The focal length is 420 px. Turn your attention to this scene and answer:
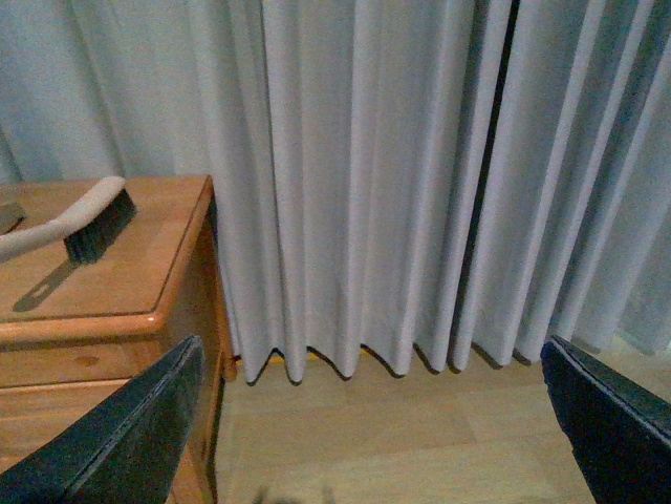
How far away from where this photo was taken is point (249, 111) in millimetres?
716

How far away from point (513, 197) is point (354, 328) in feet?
1.382

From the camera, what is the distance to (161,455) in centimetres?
7.8

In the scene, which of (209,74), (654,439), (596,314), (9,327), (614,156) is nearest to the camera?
(654,439)

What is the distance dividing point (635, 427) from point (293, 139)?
0.682 metres

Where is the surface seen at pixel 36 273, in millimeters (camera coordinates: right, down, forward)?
(-342, 19, 472)

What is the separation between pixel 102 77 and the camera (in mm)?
681

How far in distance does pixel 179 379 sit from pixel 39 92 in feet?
2.487

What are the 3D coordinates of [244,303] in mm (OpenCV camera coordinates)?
(-191, 98, 872)

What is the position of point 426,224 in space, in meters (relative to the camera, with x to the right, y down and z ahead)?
(0.171, -0.062, 0.795)

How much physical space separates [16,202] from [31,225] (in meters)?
0.072

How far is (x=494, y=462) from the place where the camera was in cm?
80.0

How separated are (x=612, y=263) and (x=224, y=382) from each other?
91.1 cm

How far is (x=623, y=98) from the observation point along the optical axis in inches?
29.33

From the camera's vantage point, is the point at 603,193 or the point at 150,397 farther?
the point at 603,193

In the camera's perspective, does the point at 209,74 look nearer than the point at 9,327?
No

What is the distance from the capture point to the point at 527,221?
2.718 ft

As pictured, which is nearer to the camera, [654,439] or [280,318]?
[654,439]

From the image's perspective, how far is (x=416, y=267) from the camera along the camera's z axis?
83.7 cm

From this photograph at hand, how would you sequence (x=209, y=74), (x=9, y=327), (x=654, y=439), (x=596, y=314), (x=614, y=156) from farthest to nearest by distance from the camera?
1. (x=596, y=314)
2. (x=614, y=156)
3. (x=209, y=74)
4. (x=9, y=327)
5. (x=654, y=439)

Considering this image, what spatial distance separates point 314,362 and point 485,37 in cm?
77.0

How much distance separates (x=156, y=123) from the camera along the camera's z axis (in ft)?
2.386

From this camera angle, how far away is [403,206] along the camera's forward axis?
0.817 metres
